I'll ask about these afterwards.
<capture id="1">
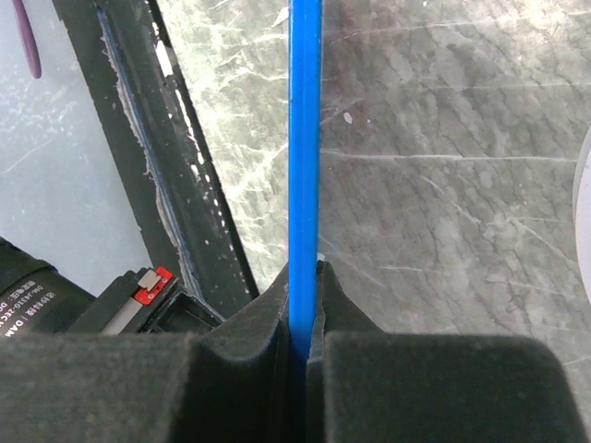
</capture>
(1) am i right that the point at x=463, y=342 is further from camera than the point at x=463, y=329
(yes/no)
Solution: no
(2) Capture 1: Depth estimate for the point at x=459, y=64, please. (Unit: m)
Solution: 0.224m
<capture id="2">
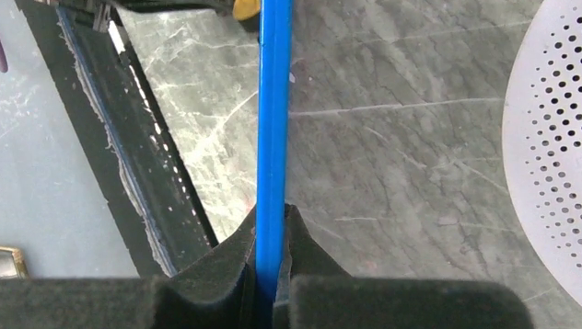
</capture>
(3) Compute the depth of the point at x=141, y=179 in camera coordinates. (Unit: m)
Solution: 0.387m
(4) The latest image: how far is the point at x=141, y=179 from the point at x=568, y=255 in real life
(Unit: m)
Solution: 0.344m
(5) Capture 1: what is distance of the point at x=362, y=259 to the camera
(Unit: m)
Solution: 0.287m
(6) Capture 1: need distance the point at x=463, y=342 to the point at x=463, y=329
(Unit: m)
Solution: 0.251m
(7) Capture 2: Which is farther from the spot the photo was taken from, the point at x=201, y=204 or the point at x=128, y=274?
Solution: the point at x=128, y=274
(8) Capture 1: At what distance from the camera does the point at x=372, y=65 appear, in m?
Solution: 0.253m
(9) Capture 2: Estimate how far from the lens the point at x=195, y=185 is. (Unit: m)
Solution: 0.354m
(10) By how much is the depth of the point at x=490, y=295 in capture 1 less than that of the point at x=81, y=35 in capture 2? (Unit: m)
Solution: 0.145m
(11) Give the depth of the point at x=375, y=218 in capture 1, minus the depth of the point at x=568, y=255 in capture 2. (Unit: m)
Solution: 0.115m
